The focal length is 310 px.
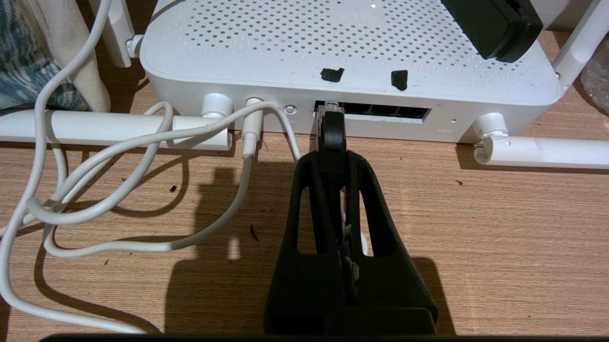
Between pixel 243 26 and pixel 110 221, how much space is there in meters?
0.106

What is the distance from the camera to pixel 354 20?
0.506 feet

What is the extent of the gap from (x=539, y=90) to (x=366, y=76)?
3.29 inches

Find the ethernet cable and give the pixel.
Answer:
(330, 107)

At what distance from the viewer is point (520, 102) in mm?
141

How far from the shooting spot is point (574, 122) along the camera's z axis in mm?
185

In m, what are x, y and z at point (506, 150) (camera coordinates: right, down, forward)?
(0.089, -0.012, 0.138)

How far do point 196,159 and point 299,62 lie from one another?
67mm

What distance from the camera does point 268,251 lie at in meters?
0.131

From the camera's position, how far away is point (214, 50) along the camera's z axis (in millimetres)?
137

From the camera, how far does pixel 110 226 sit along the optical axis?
0.131 m

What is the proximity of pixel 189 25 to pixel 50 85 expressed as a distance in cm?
6.2

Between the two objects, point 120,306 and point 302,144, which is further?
point 302,144

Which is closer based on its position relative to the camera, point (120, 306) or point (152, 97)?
point (120, 306)

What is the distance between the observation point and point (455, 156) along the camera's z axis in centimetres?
16.5

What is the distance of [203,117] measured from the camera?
13.4 centimetres

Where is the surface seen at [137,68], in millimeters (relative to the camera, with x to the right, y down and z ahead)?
(-95, -62, 175)
